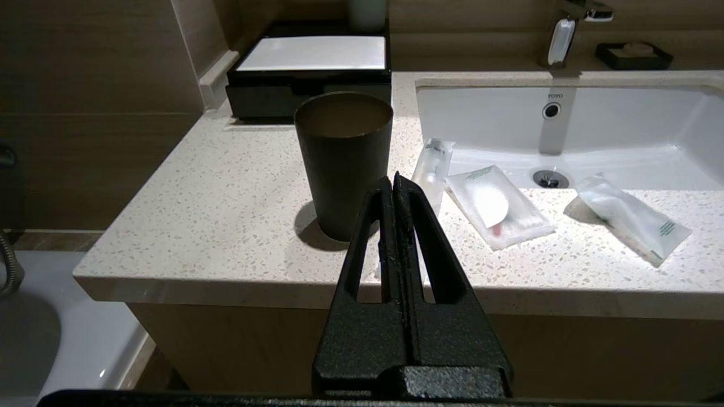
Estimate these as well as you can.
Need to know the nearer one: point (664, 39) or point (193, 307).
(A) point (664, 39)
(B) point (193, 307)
B
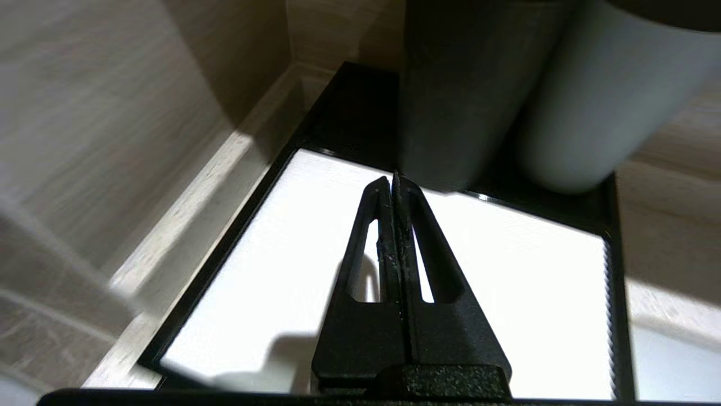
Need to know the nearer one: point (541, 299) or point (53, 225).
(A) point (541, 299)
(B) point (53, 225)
B
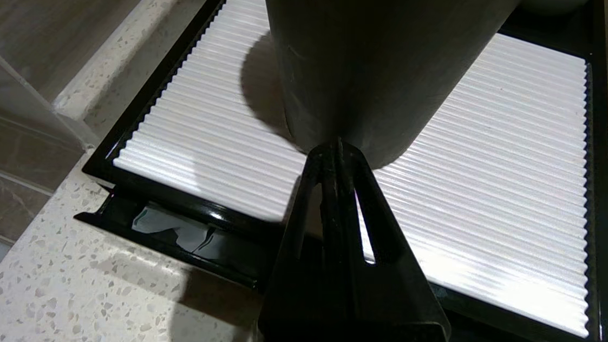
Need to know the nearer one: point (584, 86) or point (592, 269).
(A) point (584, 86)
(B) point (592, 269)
B
